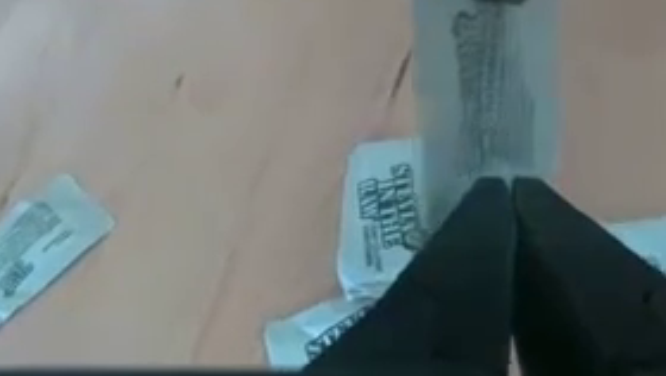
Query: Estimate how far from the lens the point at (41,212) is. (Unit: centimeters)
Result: 29.4 centimeters
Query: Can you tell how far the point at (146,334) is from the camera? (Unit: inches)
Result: 10.2 inches
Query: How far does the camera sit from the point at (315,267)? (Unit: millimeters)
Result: 252 millimeters
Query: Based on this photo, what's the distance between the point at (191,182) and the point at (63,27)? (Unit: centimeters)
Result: 11.0 centimeters
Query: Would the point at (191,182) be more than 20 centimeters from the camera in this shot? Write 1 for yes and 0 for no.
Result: 1
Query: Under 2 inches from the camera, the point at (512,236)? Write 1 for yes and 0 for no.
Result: 0
